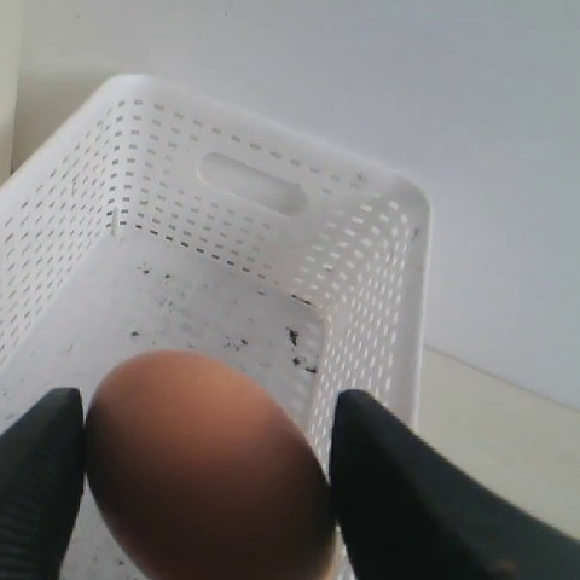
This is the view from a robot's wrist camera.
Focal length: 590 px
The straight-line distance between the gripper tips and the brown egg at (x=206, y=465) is 1.7 centimeters.
